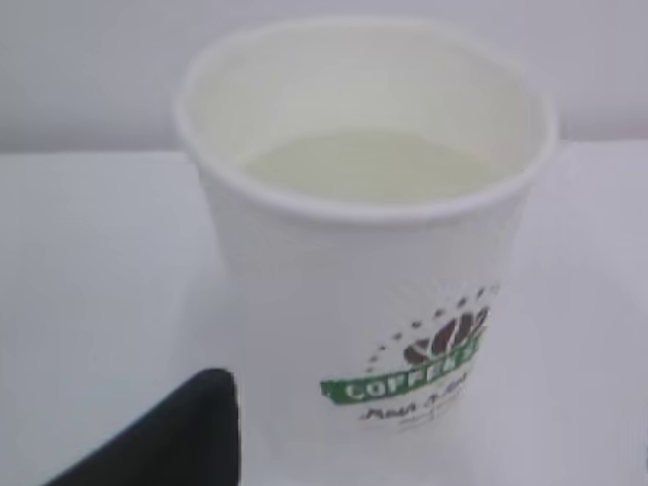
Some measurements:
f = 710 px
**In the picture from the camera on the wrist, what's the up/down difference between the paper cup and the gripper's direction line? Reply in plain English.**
In the eye-in-hand camera, the up/down gap between the gripper's aim and the paper cup is 0.7 centimeters up.

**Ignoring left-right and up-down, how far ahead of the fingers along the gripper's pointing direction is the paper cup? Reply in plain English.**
To be level with the paper cup, the gripper must still advance 3.2 centimeters.

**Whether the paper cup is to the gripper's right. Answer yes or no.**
No.

